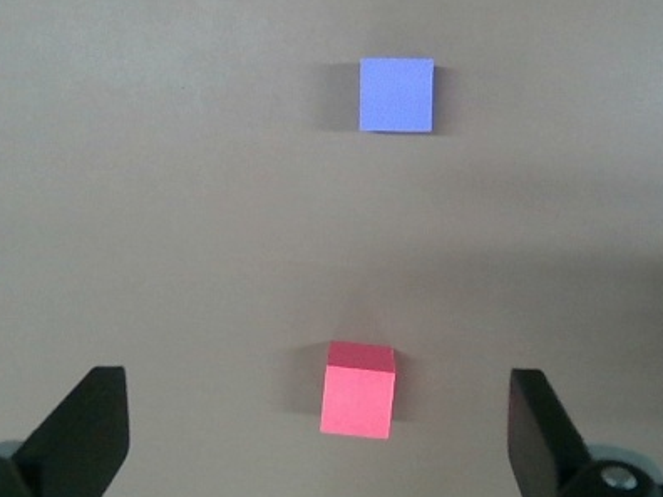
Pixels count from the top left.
Q1. How wide do my fingers need to spread to hold the red-pink cube at (357, 389) in millimeters?
A1. About 61 mm.

Q2. Estimate how far from the lens the purple-blue cube at (395, 96) is. I need it in millimeters.
A2. About 539 mm.

Q3. So how far away from us is the red-pink cube at (357, 389) in this picture in millimeters?
A3. About 560 mm.

